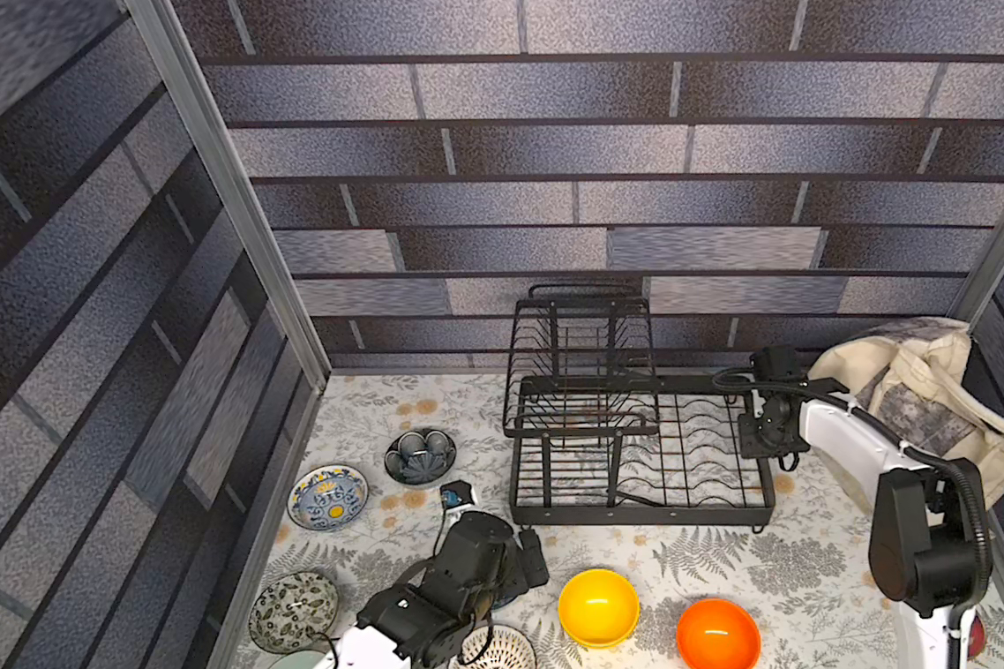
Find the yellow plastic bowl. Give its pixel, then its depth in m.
(597, 608), 0.899 m
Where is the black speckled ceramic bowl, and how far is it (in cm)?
(303, 608), 92.1 cm
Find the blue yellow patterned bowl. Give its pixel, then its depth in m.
(329, 496), 1.040 m
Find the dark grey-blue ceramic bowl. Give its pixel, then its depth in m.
(416, 455), 1.082 m
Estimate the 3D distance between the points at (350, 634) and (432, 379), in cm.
73.4
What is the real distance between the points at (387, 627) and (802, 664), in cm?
58.1
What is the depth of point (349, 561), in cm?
98.0
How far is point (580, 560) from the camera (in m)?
0.983
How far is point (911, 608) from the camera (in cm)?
60.8
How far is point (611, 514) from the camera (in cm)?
96.6
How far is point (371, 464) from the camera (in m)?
1.098
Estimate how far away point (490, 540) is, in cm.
62.5
